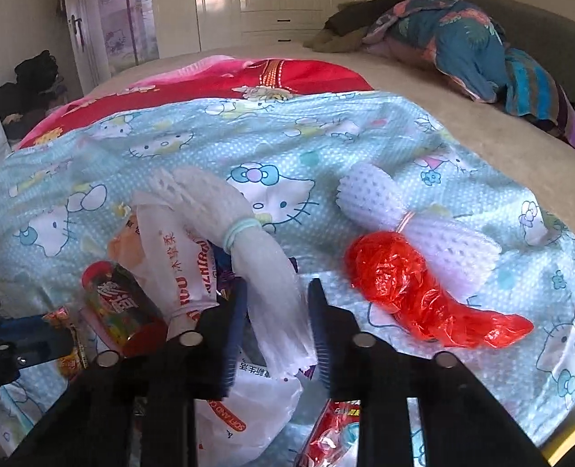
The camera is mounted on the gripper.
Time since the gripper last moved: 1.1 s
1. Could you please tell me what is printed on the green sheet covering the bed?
The sheet is light blue, with white cartoon cats.
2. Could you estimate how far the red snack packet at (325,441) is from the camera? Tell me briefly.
Close to 105 mm.
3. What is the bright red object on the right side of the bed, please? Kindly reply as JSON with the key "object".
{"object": "crumpled red plastic bag"}
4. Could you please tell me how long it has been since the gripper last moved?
It has been 1.1 s since the gripper last moved.
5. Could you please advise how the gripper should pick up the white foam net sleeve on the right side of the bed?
Grip it gently around its middle, since the soft netting squashes and stretches easily.
